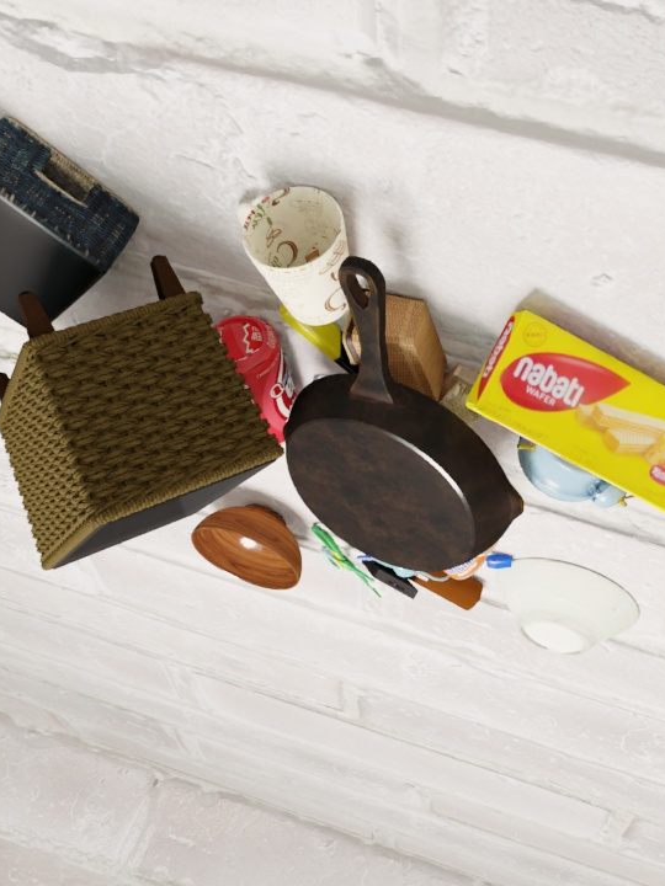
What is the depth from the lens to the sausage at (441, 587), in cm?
138.4
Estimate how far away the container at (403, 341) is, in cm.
99.9
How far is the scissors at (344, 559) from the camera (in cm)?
143.3
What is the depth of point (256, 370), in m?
1.07
